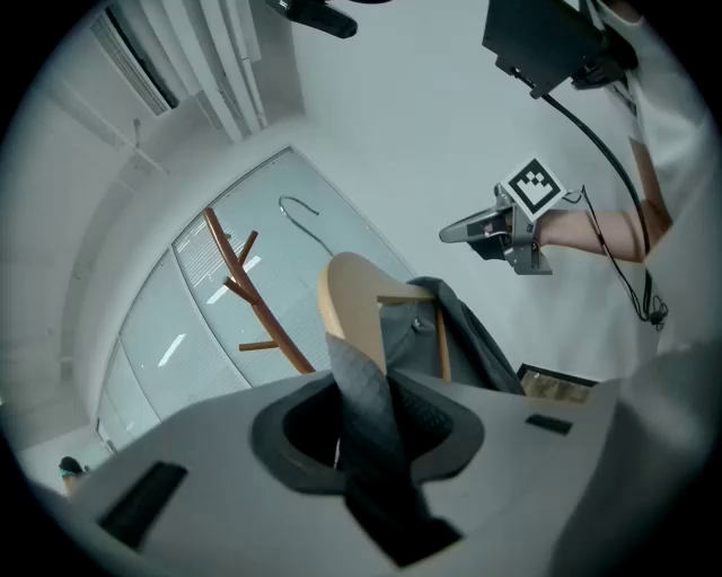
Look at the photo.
- Between the point at x=336, y=192 and the point at x=239, y=323, what's closest to the camera?
- the point at x=239, y=323
- Straight-line distance, the point at x=351, y=187 to the point at x=336, y=192? A rough figure will do.
- 8 centimeters
- Is the point at x=351, y=187 in front of the point at x=493, y=230, as seen from the camera?
- no
